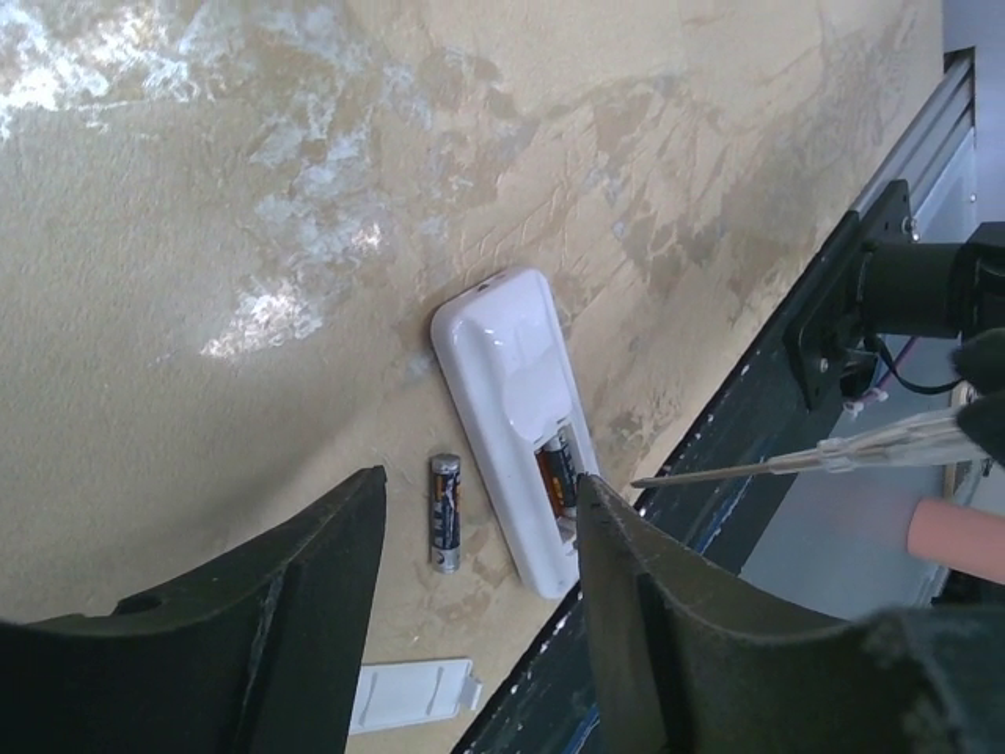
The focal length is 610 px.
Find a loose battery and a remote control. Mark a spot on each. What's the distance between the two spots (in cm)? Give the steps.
Loose battery: at (443, 511), depth ~ 21.3 cm
Remote control: at (504, 401), depth ~ 20.8 cm
Gap in the image plane ~ 4.4 cm
Depth gap = 21.3 - 20.8 = 0.5 cm
Total distance = sqrt(gap in the image plane**2 + depth gap**2) = sqrt(4.4**2 + 0.5**2) = 4.4 cm
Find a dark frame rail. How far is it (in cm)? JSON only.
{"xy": [771, 401], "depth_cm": 37.9}
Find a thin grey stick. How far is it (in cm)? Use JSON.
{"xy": [785, 461], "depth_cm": 17.9}
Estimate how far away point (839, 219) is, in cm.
42.2
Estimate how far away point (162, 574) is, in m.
0.161
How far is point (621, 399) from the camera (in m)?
0.285
